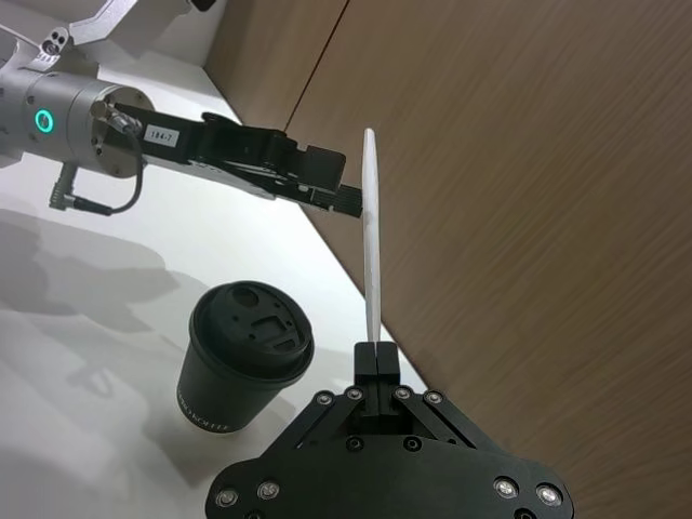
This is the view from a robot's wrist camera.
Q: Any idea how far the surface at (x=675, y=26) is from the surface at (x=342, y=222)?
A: 0.402 m.
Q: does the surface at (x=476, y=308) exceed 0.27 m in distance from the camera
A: Yes.
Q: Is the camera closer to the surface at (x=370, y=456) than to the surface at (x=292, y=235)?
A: Yes.
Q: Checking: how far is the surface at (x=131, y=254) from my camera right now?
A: 0.417 m.
